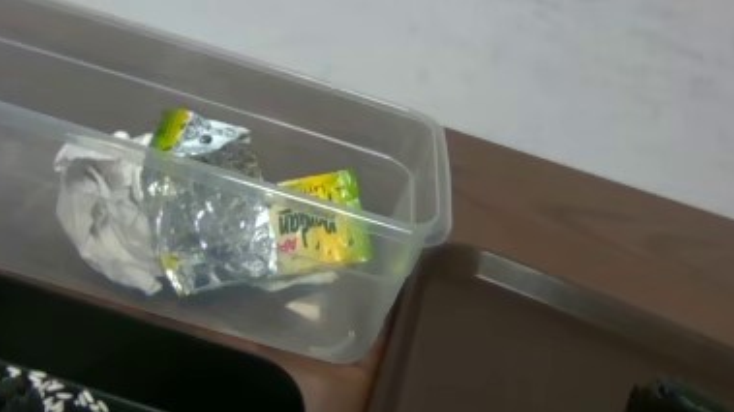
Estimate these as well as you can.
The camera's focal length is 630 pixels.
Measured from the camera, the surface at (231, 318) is 31.6 centimeters away.
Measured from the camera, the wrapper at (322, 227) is 27.6 centimeters away.
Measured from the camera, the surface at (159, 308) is 31.4 centimeters away.
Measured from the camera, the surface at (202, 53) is 37.1 centimeters away.
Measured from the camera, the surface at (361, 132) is 38.3 centimeters away.
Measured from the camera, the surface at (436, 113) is 62.7 centimeters away.
